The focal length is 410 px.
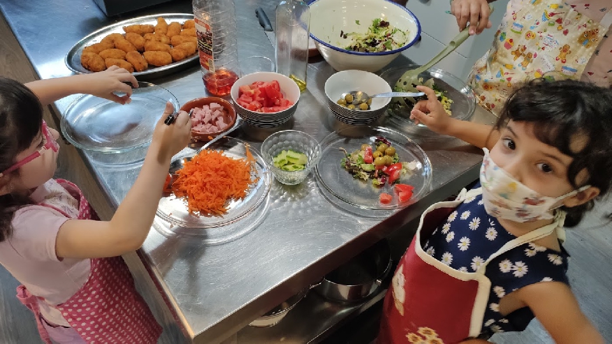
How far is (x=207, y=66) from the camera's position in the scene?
132cm

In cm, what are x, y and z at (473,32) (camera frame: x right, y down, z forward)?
(56, -47, 138)

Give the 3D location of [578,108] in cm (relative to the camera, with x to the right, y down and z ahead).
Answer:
(51, -12, 77)

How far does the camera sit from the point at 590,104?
763 mm

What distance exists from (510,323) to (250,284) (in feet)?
2.05

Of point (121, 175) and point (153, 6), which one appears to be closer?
point (121, 175)

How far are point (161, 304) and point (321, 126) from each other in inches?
44.0

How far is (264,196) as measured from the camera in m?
1.06

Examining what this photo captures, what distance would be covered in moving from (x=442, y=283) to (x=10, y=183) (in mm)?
962

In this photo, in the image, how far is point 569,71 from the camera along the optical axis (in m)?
1.37

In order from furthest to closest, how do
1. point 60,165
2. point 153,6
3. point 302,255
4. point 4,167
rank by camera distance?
1. point 60,165
2. point 153,6
3. point 302,255
4. point 4,167

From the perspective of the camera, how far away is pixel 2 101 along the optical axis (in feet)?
2.51

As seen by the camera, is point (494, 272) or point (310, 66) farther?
point (310, 66)

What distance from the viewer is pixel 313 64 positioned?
1.55m

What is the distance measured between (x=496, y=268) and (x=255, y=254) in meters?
0.54

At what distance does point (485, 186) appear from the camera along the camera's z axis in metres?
0.90

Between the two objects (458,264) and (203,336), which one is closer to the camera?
(203,336)

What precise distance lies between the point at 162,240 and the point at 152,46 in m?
0.82

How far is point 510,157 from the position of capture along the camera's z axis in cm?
85

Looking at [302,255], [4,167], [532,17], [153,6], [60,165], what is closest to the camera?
[4,167]

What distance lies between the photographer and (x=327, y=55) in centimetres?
142

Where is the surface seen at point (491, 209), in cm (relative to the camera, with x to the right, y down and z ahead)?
(42, 8, 92)

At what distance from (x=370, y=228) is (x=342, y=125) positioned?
1.33 feet
